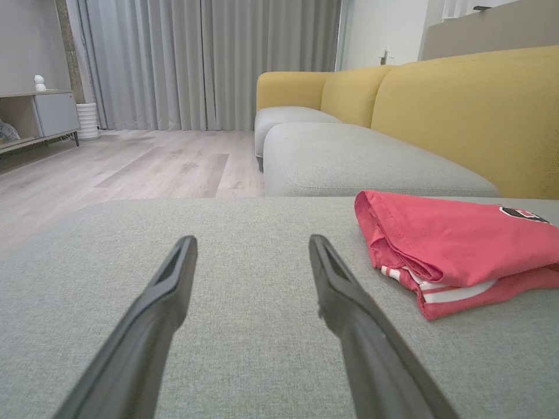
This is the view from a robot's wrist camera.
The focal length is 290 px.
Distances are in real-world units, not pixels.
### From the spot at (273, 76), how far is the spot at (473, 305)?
2.81 m

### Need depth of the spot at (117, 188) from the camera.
1.57 m

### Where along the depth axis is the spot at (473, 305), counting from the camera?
0.25 m

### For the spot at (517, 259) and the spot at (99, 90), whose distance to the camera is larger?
The spot at (99, 90)

